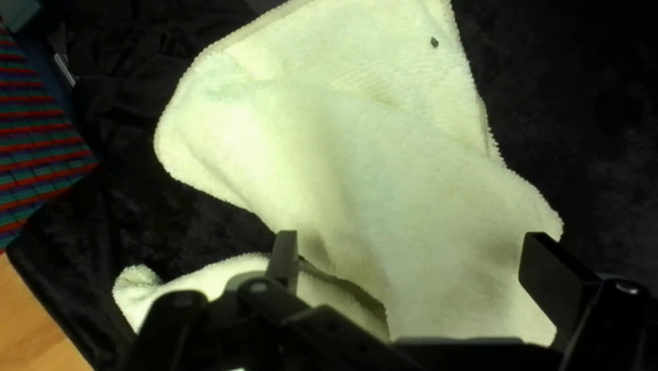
The camera is separated from the surface at (x=64, y=363) by 26.6 centimeters.
Of the pale yellow-green cloth at (x=375, y=151) and the surface at (x=222, y=11), nearest the camera position is the pale yellow-green cloth at (x=375, y=151).
In camera coordinates, the surface at (x=202, y=261) has a depth of 22.9 centimeters.
